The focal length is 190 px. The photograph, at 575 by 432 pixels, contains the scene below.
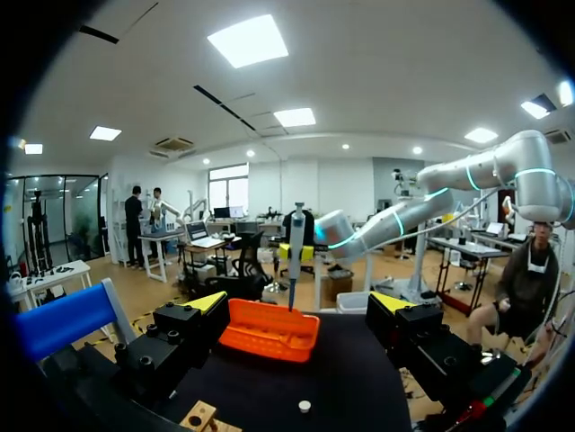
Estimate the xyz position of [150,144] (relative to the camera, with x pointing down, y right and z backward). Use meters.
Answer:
(-1.698, -3.089, -2.857)

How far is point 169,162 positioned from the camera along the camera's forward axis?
412.4cm

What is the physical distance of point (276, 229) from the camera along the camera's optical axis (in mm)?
3982

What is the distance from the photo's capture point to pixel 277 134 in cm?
360.6

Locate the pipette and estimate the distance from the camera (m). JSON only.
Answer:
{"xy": [296, 249], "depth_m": 0.352}

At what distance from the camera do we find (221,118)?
101.72 inches

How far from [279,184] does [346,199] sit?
1932 millimetres

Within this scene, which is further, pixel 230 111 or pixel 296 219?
pixel 230 111

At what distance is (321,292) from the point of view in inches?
93.58

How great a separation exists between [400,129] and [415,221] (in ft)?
11.257

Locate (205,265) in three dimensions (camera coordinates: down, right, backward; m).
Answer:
(0.589, -1.361, -2.552)

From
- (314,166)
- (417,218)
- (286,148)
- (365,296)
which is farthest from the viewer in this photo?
(314,166)

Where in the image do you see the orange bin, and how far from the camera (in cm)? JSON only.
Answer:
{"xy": [269, 332], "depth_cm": 52.8}

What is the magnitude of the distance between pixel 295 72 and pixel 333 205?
3.828m

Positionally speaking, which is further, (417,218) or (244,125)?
(244,125)

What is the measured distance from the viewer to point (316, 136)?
3.488 meters

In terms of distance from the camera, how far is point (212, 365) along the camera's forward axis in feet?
1.142

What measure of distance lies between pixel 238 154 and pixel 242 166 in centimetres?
113.3

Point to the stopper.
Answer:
(305, 405)

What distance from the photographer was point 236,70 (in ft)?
4.832
